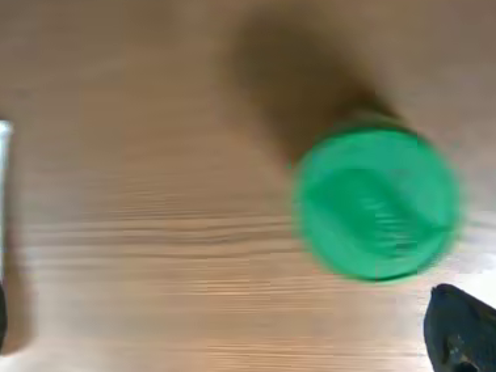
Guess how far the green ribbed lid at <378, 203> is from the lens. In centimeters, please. 16.7 cm.
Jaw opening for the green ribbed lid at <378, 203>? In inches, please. 2.4 in.
